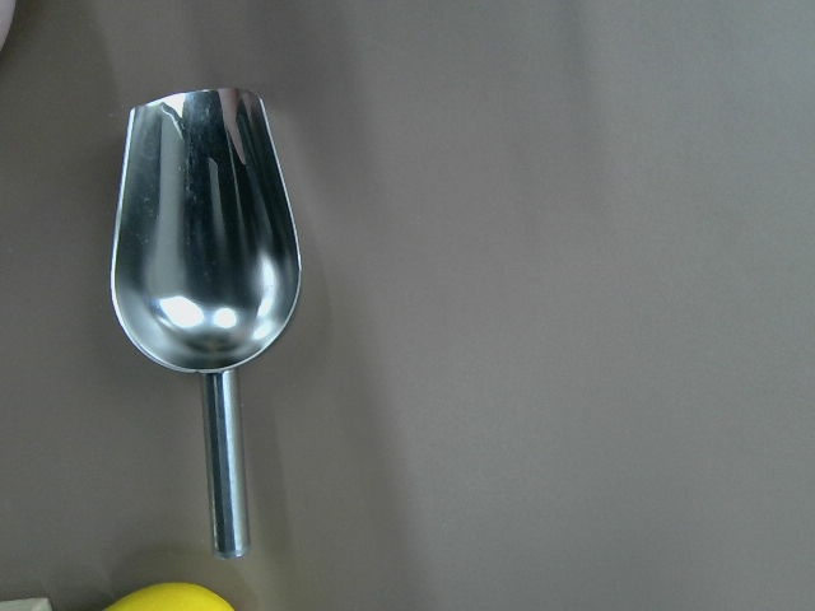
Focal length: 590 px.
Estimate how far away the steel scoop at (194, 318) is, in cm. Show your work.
Actual size ≈ 8.5 cm
Opposite edges: (115, 310), (284, 329)
Size in pixels = √((284 - 115)² + (329 - 310)²) = 170 px
Distance = focal length · actual size / size in pixels = 590 · 8.5 / 170 = 29.5 cm
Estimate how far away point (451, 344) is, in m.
0.328
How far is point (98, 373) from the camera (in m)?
0.347
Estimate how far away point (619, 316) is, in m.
0.319
